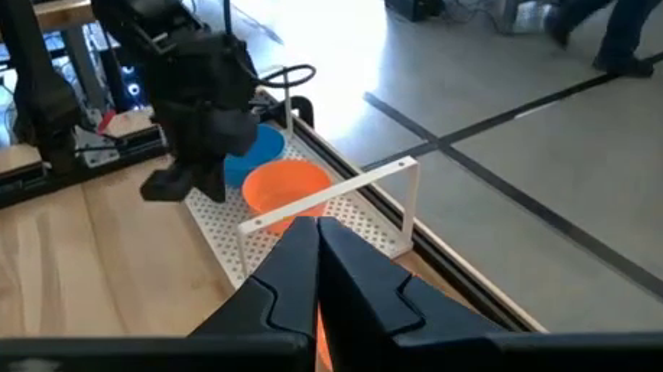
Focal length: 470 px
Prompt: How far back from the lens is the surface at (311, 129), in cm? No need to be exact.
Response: About 80 cm from the camera.

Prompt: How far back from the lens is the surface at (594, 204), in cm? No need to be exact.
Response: About 200 cm from the camera.

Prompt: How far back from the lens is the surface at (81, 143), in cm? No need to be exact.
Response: About 75 cm from the camera.

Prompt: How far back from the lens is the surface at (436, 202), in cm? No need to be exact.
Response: About 199 cm from the camera.

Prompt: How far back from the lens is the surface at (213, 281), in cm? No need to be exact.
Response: About 56 cm from the camera.

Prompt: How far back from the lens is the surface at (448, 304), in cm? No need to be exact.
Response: About 7 cm from the camera.

